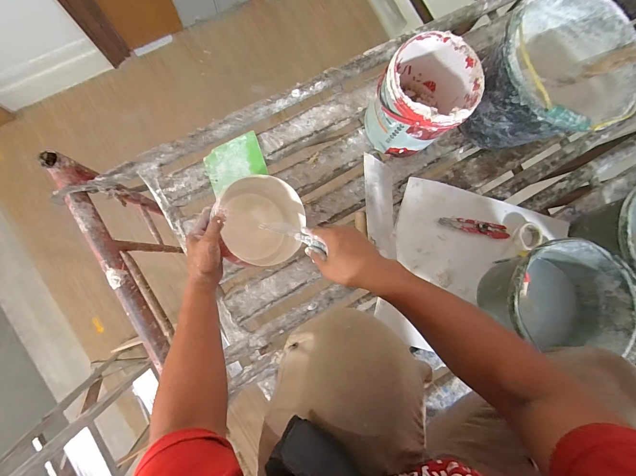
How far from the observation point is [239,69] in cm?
232.4

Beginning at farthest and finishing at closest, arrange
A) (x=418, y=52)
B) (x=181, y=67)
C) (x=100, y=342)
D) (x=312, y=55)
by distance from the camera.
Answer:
1. (x=312, y=55)
2. (x=181, y=67)
3. (x=100, y=342)
4. (x=418, y=52)

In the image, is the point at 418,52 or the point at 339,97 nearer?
the point at 418,52

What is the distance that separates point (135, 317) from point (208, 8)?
2.32m

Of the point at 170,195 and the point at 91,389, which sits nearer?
the point at 170,195

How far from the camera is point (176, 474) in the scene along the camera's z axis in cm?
26.5

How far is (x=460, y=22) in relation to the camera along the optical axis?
2.457 ft

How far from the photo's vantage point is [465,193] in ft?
2.30

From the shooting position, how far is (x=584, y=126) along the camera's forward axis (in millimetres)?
487

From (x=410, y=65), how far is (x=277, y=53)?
82.71 inches

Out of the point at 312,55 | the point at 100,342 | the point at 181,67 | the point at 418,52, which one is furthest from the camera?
the point at 312,55

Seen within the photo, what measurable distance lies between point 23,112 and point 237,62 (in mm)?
1489

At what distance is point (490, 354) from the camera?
33.1cm

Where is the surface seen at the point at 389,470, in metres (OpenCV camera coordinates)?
(0.068, 0.220, 0.278)

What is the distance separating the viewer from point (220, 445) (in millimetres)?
334

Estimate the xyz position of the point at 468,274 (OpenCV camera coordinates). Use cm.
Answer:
(34.9, 8.6, 68.7)

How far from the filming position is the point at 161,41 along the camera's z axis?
2.06 metres

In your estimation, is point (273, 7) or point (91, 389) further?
point (273, 7)

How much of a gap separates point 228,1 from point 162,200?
219.1 cm

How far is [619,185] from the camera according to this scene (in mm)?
743

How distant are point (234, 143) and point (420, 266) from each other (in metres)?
0.50

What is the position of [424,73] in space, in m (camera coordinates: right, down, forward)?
(0.233, -0.361, 0.645)

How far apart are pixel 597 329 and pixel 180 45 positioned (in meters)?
2.66
